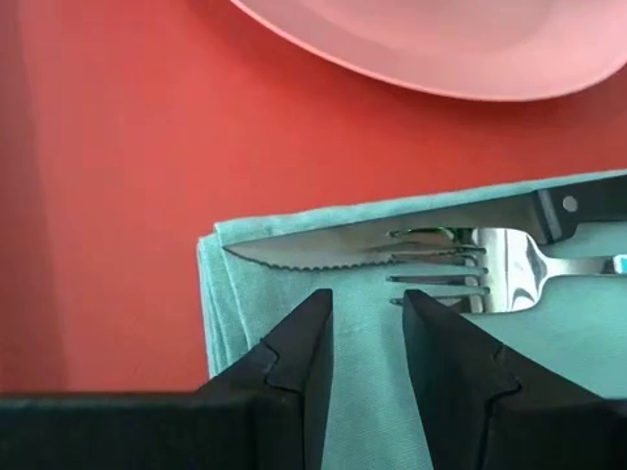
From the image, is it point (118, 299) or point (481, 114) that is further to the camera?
point (481, 114)

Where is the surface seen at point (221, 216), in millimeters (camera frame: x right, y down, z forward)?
(-32, -7, 148)

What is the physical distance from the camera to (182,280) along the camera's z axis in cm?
13.6

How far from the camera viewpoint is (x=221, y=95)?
171mm

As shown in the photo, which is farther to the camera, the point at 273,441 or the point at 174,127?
the point at 174,127

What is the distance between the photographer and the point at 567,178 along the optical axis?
173mm

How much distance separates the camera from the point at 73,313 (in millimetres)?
127

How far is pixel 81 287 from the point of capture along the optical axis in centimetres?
13.1

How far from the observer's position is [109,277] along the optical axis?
0.133 meters

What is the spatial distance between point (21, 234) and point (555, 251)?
180 millimetres

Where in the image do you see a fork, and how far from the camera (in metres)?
(510, 266), 0.140 metres

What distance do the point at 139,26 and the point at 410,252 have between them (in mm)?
146

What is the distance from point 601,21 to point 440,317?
0.671 feet

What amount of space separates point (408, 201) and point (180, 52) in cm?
11.3

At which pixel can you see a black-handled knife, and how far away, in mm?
(485, 214), 142 mm

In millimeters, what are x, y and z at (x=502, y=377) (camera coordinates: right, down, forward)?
(28, 21, 61)

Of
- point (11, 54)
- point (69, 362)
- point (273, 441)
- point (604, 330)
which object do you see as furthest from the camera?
point (11, 54)

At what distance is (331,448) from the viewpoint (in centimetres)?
11.4

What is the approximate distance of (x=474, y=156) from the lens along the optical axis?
0.579 feet
